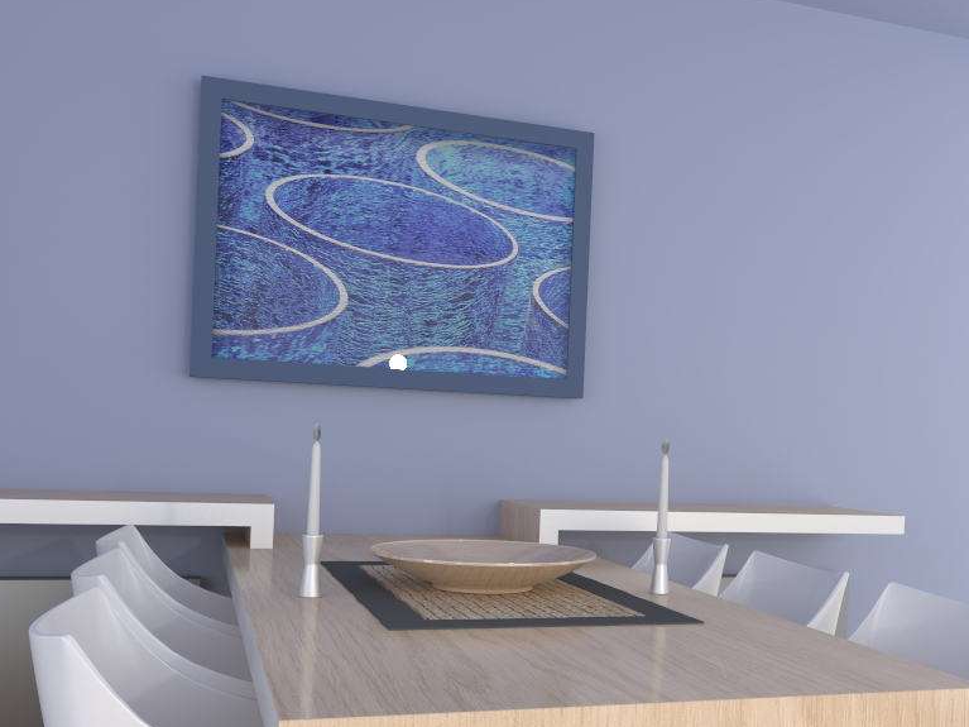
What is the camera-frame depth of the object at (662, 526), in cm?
251.3
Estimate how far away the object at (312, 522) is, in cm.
224.3
